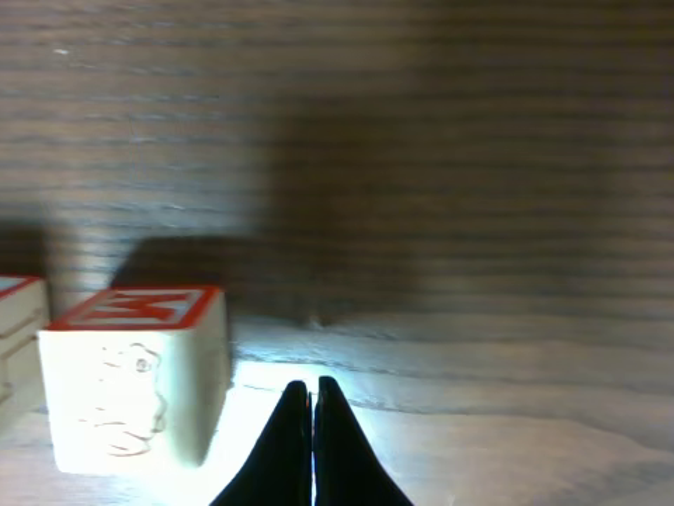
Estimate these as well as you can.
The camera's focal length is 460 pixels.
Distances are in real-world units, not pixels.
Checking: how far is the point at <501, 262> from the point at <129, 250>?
9.1cm

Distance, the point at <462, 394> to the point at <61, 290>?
10.6cm

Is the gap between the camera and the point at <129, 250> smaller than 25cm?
yes

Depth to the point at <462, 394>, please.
12.1cm

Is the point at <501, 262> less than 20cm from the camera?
yes

